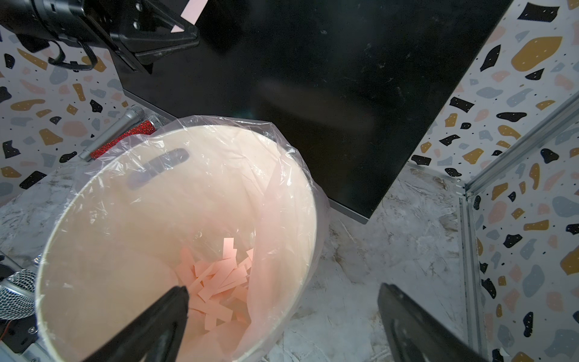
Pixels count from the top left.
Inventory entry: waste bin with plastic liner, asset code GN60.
Query: In this wrist-cam shot, is the cream bin at <94, 187> on the left or the right side of the fingers? Tell me briefly.
Result: The answer is left.
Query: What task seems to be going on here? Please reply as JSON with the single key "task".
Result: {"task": "putting pink pieces into a lined bin"}
Query: In tool terms, how much left/right and up/down until the tool tip points at the spot at <312, 79>? Answer in cm. Tell me briefly.
Result: That's 3.1cm right and 8.0cm up.
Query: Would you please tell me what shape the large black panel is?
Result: Flat and rectangular
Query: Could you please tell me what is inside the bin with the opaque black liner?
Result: The bin's liner is actually clear plastic, and there are pale pink pieces inside.
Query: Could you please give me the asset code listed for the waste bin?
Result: GN60
